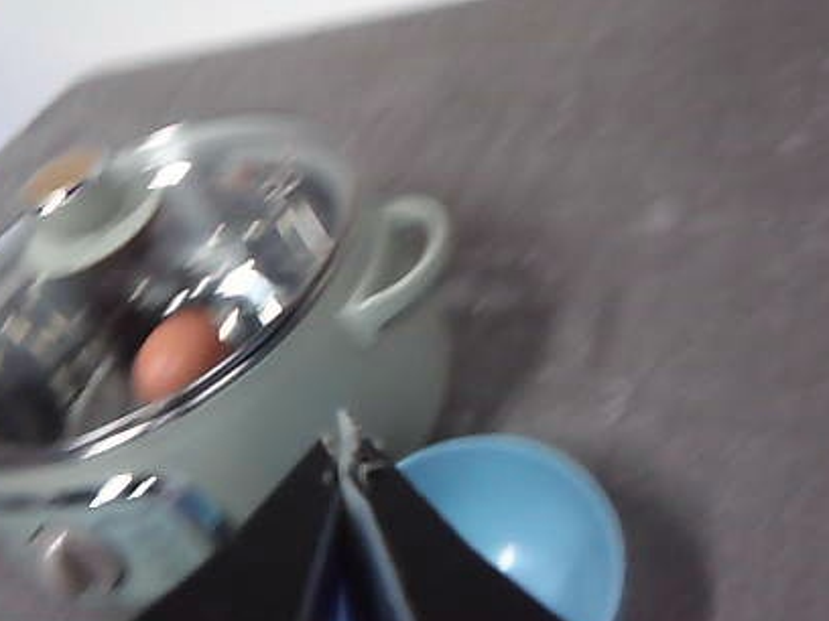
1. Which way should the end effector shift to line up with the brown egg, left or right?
Left.
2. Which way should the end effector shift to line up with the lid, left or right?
Left.
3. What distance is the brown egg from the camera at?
47.3 cm.
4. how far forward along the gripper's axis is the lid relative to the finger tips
38.7 cm.
